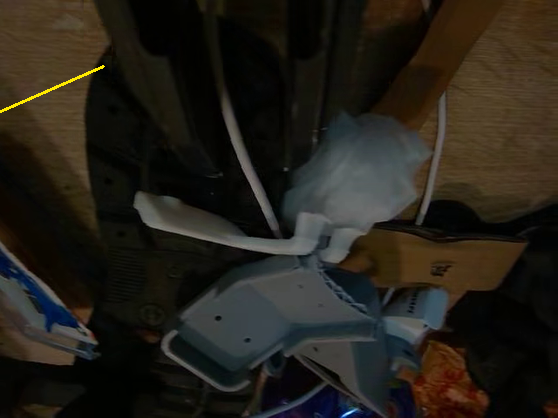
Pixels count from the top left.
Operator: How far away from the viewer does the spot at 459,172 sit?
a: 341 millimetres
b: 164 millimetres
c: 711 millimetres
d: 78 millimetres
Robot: b: 164 millimetres
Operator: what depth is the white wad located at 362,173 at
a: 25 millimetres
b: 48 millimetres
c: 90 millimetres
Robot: c: 90 millimetres
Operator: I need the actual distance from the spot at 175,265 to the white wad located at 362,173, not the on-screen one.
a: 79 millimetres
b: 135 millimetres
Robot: a: 79 millimetres
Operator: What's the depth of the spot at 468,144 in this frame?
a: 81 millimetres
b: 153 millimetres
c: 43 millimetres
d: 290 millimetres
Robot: b: 153 millimetres
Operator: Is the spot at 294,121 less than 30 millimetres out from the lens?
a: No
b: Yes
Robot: a: No
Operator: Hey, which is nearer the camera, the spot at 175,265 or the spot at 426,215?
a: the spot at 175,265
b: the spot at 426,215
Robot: a: the spot at 175,265
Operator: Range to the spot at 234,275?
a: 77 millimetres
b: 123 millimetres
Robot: b: 123 millimetres
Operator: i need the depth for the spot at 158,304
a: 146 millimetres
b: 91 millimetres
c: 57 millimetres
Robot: a: 146 millimetres
